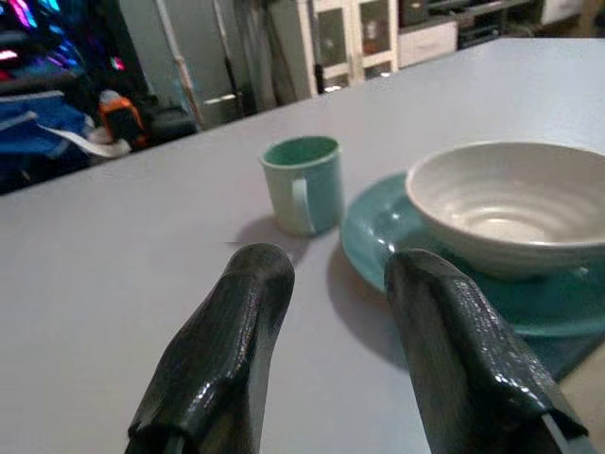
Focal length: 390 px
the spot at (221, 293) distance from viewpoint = 7 cm
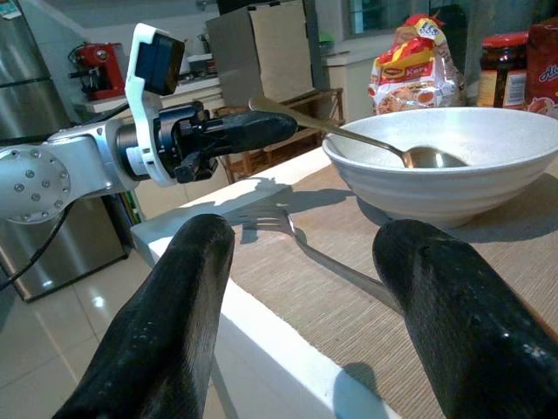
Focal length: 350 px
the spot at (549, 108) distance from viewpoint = 35 cm
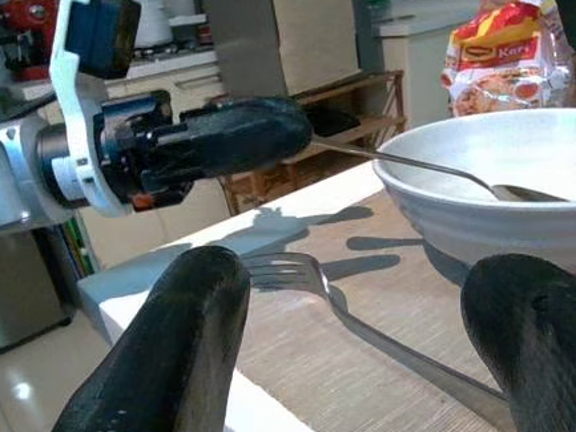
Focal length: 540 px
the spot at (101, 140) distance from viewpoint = 27 cm
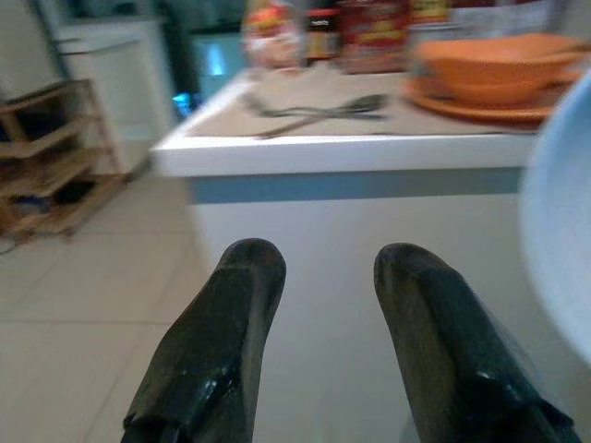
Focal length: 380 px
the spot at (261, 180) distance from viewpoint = 41 cm
